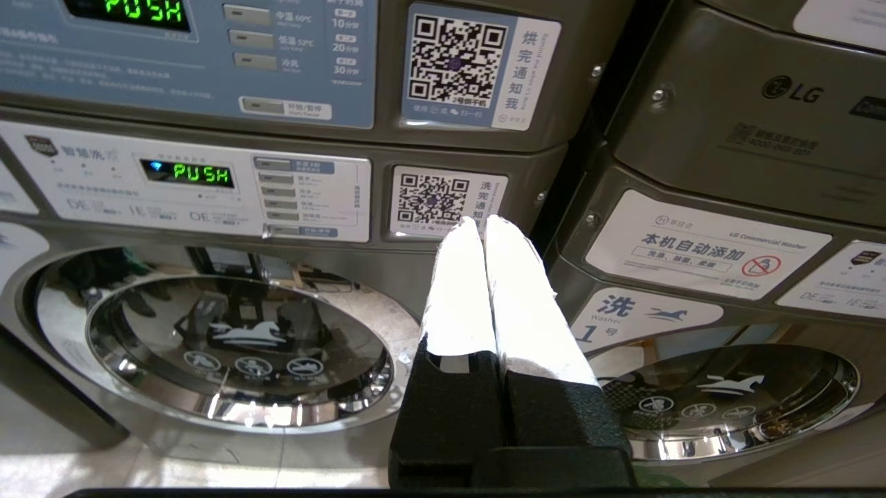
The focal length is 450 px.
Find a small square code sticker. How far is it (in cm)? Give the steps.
Pixel: (434, 199)
Opposite edges: (392, 201), (498, 209)
Span in pixels = sqrt((498 - 392)^2 + (209 - 201)^2) = 106 px
Physical span: about 9.9 cm
Distance = focal length * physical span / span in pixels = 450 * 9.9 / 106 = 42.0 cm
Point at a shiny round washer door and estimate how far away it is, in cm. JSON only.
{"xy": [234, 338], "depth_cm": 61.7}
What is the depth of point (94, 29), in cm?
27.6
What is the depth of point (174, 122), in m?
0.328
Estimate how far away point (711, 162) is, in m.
0.347
